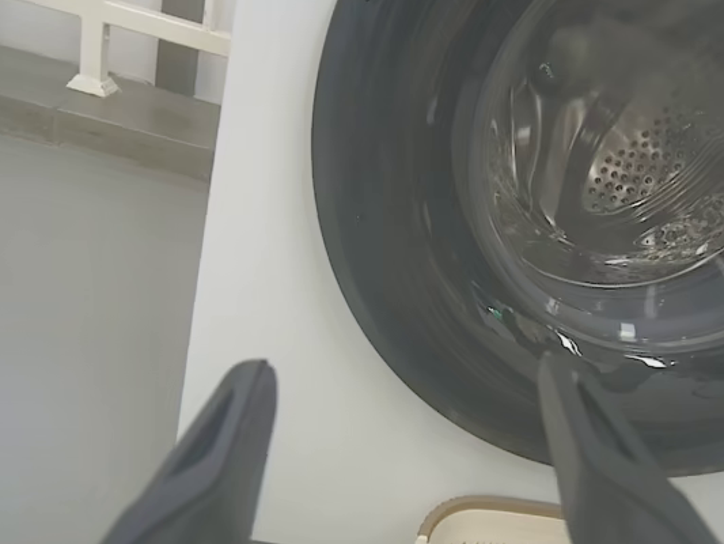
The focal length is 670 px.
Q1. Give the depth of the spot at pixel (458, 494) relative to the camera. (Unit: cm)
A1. 58.9

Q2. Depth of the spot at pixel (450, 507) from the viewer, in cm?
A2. 56.0

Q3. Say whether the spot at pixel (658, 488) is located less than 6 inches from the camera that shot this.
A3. yes

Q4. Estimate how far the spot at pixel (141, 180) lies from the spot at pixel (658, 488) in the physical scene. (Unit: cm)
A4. 129.5

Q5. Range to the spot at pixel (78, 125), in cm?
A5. 128.8

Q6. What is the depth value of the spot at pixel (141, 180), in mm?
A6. 1277

